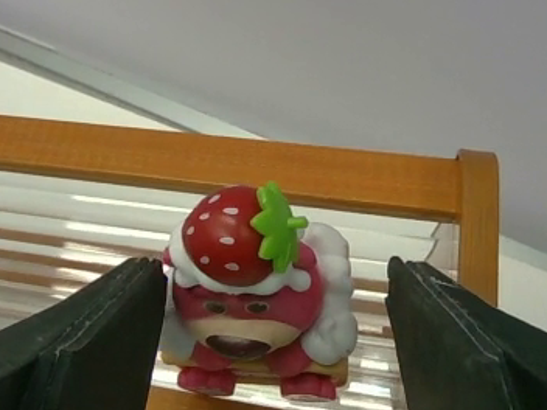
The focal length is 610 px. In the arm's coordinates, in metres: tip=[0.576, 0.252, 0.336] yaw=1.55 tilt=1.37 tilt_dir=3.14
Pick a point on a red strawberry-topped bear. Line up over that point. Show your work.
Red strawberry-topped bear: pixel (250, 291)
Going straight down, the gripper lands at: (266, 245)
Offset right in the picture ~ -0.002 m
Offset up in the picture ~ -0.016 m
Picture right, in the arm's axes = (cos(yaw), sin(yaw)) = (cos(1.55), sin(1.55)) = (0.021, 1.000)
Picture up, in the arm's axes = (-sin(yaw), cos(yaw)) = (-1.000, 0.021)
Move = offset right * picture right + offset up * picture up = -0.002 * (0.021, 1.000) + (-0.016) * (-1.000, 0.021) = (0.016, -0.002) m
Goal = tip + move = (0.576, 0.252) + (0.016, -0.002) = (0.592, 0.250) m
Length of the move = sqrt(0.016**2 + (-0.002)**2) = 0.016 m
Lined up to begin with (within 0.02 m)? 0.016 < 0.02, so yes
